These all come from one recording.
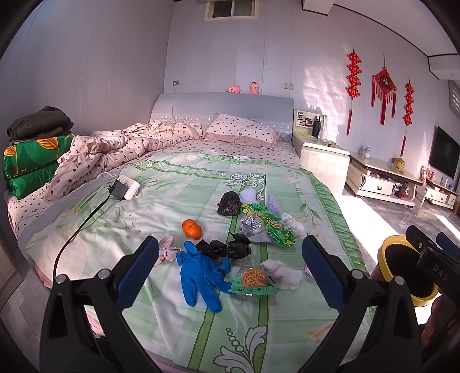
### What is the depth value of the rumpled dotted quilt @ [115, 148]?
1.089 meters

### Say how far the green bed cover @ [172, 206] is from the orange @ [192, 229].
0.165 meters

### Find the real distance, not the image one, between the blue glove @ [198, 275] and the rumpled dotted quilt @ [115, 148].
1.221 meters

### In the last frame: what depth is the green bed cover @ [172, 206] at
0.549 meters

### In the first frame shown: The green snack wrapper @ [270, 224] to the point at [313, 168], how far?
1.140 meters

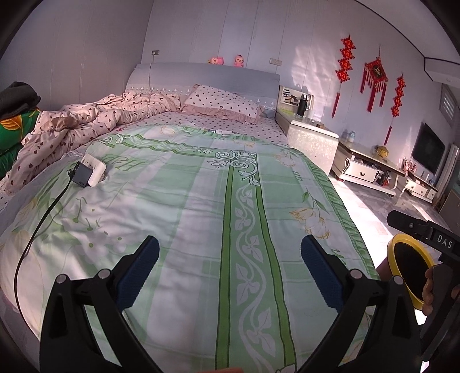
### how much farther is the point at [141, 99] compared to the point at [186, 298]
1.204 meters

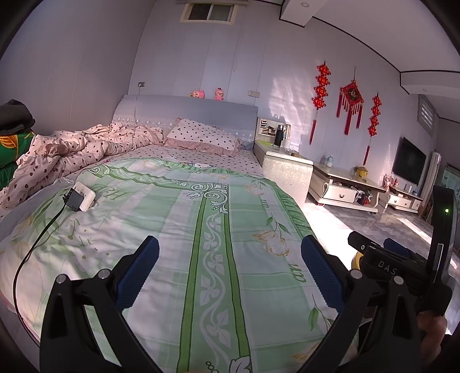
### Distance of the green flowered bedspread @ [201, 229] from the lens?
0.490 meters

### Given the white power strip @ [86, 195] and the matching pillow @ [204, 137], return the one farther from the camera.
the matching pillow

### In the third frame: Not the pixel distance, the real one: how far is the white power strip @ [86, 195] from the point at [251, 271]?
0.567 meters

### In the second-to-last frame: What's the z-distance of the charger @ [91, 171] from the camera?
0.399 meters

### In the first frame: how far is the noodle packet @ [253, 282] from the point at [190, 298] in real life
0.110 meters

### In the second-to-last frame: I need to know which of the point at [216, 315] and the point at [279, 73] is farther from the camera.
the point at [279, 73]

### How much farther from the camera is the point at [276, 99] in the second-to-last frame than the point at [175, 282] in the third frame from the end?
1.550 meters

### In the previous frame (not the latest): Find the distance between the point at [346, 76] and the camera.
1.758 meters

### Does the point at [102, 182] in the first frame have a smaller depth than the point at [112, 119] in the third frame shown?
yep

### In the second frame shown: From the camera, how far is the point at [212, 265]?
0.272 meters

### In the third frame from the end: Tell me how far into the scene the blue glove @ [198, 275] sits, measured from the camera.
0.278 meters

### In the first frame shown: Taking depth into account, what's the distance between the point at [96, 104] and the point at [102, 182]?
1.342 meters

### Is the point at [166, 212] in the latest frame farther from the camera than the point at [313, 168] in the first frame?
nope

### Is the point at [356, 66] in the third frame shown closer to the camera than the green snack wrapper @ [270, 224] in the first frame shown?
nope

